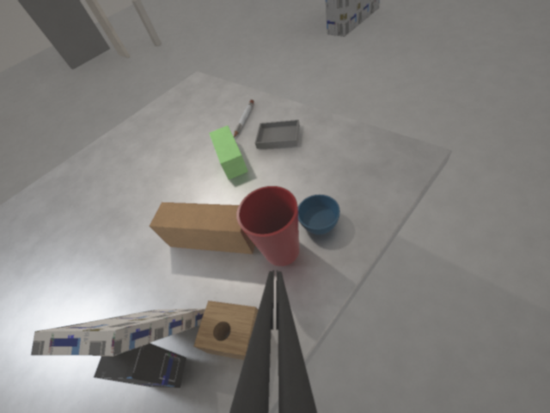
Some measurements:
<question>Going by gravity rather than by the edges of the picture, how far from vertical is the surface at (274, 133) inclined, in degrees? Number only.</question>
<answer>90</answer>
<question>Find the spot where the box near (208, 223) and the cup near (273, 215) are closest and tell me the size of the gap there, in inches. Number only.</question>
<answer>0.4</answer>
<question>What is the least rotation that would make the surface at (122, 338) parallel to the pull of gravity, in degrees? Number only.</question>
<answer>0</answer>
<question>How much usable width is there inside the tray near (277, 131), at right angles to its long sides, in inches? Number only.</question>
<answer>2.3</answer>
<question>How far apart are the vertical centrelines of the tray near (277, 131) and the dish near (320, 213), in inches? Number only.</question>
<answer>9.2</answer>
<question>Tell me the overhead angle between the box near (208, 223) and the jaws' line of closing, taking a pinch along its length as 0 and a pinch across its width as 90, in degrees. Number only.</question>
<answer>11</answer>
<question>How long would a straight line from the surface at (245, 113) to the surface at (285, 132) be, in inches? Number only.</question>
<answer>4.9</answer>
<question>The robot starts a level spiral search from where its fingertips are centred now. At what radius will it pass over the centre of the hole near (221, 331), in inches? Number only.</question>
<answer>3.9</answer>
